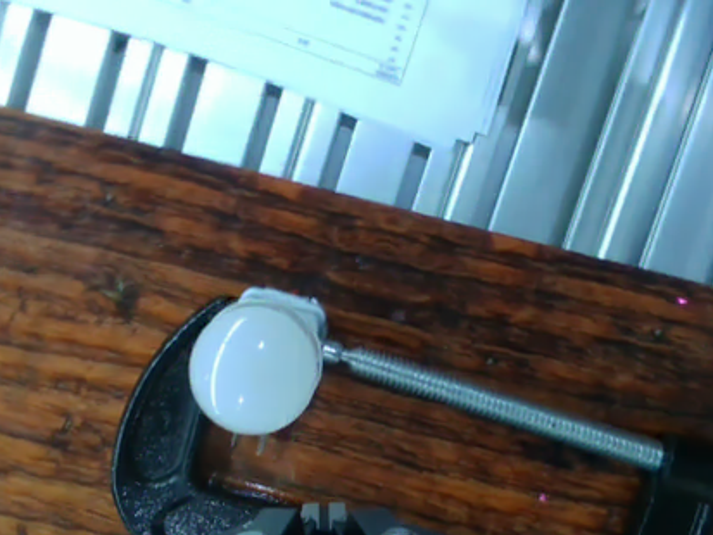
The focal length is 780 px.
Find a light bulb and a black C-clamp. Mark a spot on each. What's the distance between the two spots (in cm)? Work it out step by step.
Light bulb: pixel (249, 366), depth ≈ 28.1 cm
Black C-clamp: pixel (154, 475), depth ≈ 38.7 cm
Difference across the image ≈ 8.6 cm
Depth difference = 38.7 - 28.1 = 10.6 cm
Distance = √(difference across the image² + depth difference²) = √(8.6² + 10.6²) = 13.6 cm
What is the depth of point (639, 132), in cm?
38.8
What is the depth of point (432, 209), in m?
0.391
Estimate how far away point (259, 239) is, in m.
0.391
